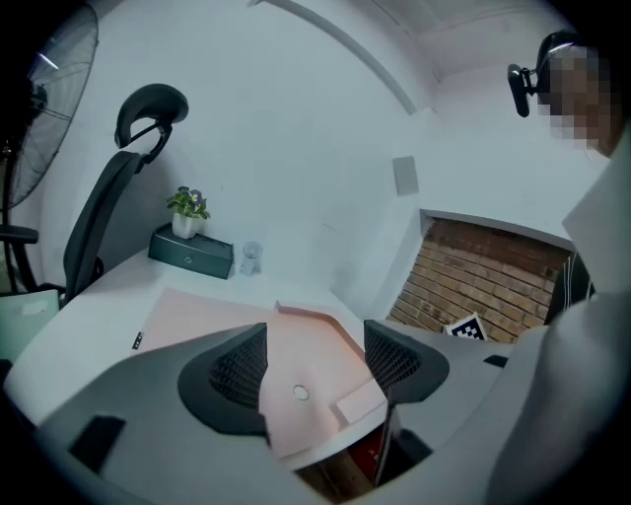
| nearer item, point column 183, row 310 vs point column 441, row 275 | point column 183, row 310 |
| point column 207, row 256 camera distance | 36 cm |
| point column 402, row 240 camera distance | 74 cm |
| point column 281, row 316 depth (from camera) | 38 cm |
